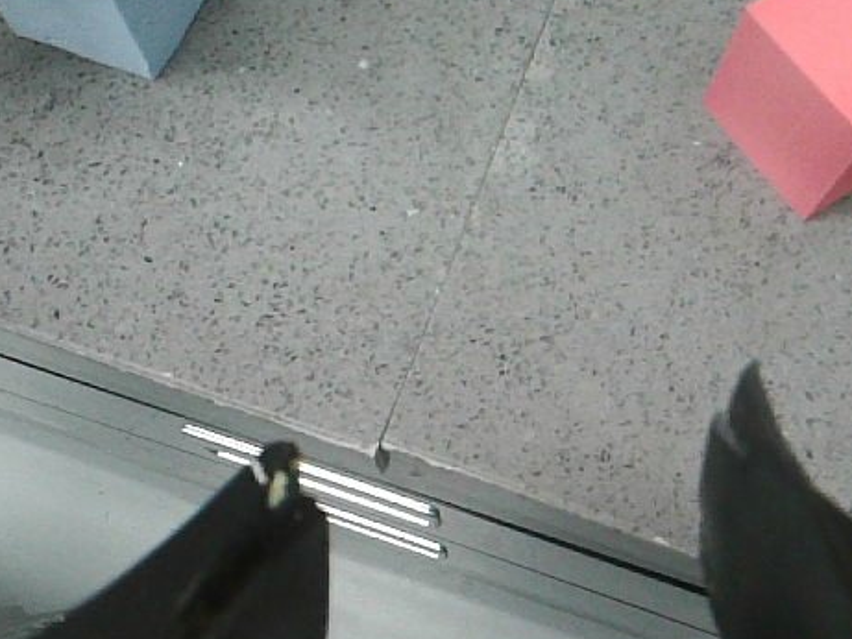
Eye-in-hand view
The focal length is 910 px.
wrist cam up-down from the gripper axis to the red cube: up by 2.5 cm
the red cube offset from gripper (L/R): right by 11.2 cm
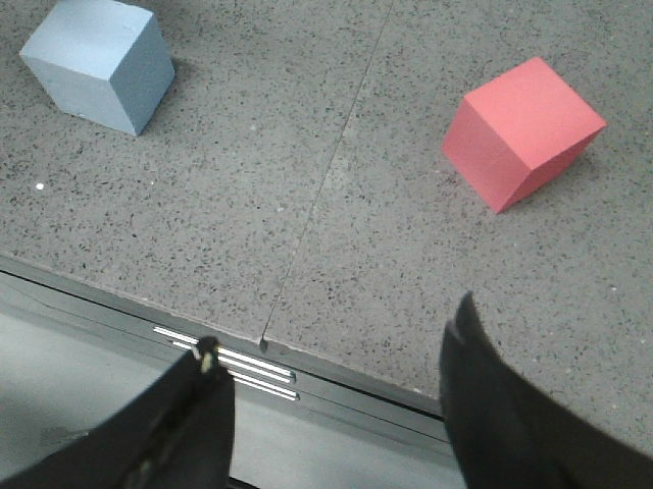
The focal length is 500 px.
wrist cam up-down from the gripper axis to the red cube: up by 2.5 cm
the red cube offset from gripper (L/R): right by 11.3 cm
